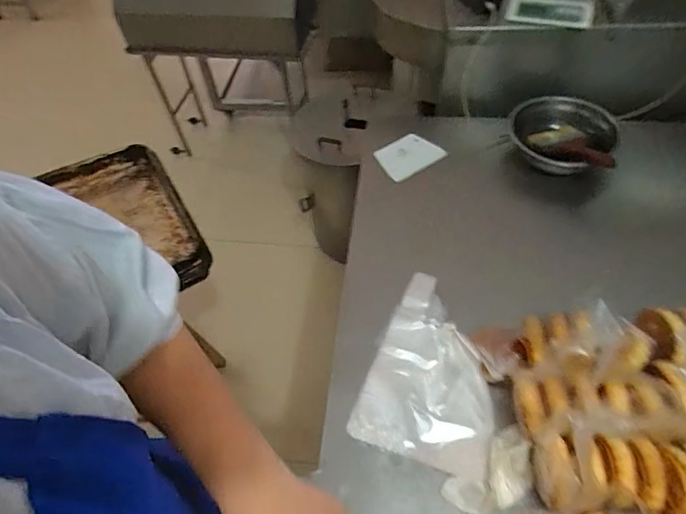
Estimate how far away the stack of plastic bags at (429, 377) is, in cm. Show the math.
Endpoints: (433, 276), (370, 444)
Actual size ≈ 25.9 cm
Apparent size = √((433 - 370)² + (444 - 276)²) = 179 px
Focal length ≈ 440 px
Depth = focal length · actual size / apparent size = 440 · 25.9 / 179 = 63.7 cm
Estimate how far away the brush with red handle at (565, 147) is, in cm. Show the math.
Endpoints: (526, 137), (615, 159)
Actual size ≈ 18.0 cm
Apparent size = √((615 - 526)² + (159 - 137)²) = 92 px
Depth = focal length · actual size / apparent size = 440 · 18.0 / 92 = 86.1 cm
